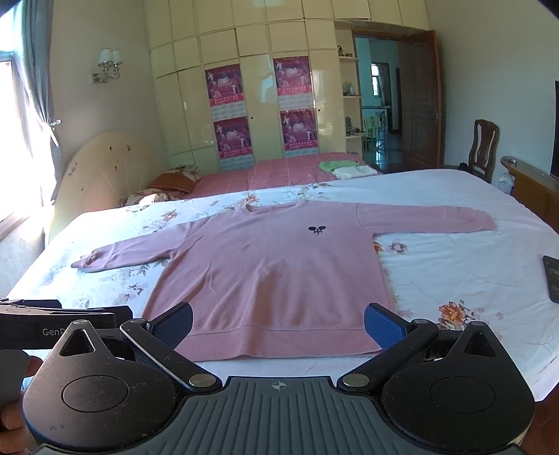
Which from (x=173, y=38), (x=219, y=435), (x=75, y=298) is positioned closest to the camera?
(x=219, y=435)

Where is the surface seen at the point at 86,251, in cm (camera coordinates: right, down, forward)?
(-66.1, 3.0, 71.5)

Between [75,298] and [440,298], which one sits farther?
[75,298]

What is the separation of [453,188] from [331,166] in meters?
1.227

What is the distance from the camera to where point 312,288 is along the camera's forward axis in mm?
481

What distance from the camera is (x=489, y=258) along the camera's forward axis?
45.8 cm

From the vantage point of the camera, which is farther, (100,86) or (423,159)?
(423,159)

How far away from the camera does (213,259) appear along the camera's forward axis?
23.94 inches

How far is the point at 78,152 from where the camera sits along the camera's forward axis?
3.938 ft

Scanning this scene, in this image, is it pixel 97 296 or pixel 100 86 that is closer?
pixel 97 296

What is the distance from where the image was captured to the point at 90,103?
4.319ft

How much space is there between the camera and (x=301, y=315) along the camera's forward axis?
0.427 m

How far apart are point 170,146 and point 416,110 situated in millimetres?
3197

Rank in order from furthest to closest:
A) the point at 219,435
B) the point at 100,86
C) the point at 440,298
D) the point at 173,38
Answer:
the point at 173,38, the point at 100,86, the point at 440,298, the point at 219,435

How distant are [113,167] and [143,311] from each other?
5.354ft

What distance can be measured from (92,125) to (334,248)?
73.70 inches

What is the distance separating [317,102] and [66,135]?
96.77 inches

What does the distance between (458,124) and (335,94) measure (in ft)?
4.907

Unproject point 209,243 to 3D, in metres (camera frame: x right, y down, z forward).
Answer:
(-0.185, 0.003, 0.676)

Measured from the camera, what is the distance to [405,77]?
9.317 ft

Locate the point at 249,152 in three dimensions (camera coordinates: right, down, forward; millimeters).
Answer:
(-343, -1018, 2837)

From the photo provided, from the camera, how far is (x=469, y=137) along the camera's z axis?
2.138 m

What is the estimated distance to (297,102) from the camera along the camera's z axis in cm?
258.9
